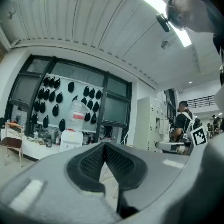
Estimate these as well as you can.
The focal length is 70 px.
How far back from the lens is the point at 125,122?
approx. 199 cm
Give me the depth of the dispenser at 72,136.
approx. 76 cm
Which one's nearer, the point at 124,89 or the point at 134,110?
the point at 134,110
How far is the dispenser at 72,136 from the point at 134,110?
approx. 166 cm
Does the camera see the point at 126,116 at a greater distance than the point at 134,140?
yes
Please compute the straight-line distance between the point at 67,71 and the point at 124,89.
approx. 185 cm
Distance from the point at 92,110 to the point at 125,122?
approx. 105 cm
